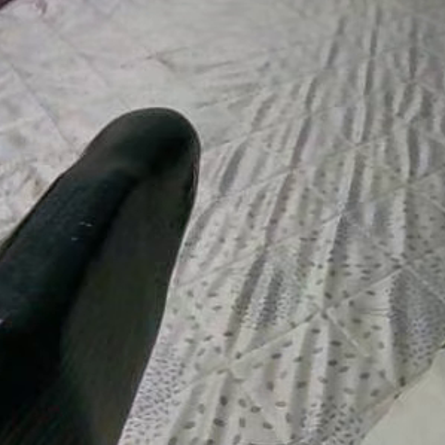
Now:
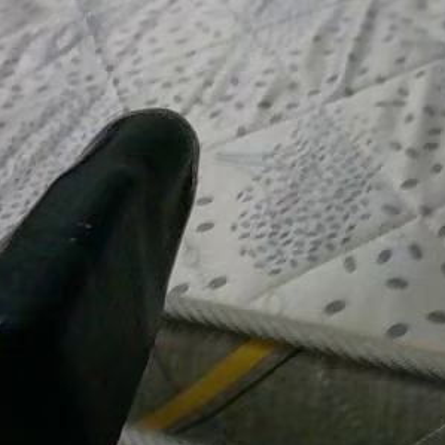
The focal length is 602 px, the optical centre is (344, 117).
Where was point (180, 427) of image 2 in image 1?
out of view
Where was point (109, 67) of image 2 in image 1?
out of view
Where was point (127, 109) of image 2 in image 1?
out of view
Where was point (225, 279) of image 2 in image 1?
out of view
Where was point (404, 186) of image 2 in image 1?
out of view
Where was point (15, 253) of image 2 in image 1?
on the gripper
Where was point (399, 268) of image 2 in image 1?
out of view
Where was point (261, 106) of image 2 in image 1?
out of view
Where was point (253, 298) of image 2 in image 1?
out of view
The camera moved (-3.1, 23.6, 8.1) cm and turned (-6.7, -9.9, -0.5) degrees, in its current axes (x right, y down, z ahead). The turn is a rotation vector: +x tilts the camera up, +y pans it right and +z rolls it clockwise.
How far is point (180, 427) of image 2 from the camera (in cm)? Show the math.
Same point in image 1: out of view, so can't triangulate
Depth: about 26.8 cm
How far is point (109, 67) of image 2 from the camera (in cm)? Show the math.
Same point in image 1: out of view, so can't triangulate
Depth: about 40.9 cm
